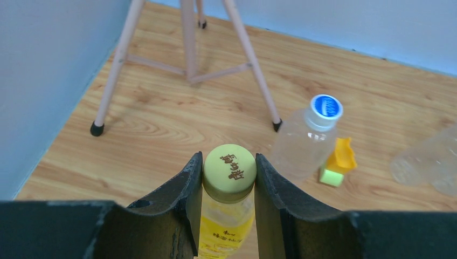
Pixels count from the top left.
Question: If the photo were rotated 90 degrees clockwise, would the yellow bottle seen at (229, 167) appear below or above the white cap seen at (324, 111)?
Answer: above

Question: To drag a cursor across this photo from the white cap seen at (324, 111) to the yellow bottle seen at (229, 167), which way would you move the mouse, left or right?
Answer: left

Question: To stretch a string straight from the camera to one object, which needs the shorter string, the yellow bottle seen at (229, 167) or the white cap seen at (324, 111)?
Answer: the yellow bottle

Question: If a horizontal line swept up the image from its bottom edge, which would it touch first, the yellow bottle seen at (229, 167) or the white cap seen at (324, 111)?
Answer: the yellow bottle

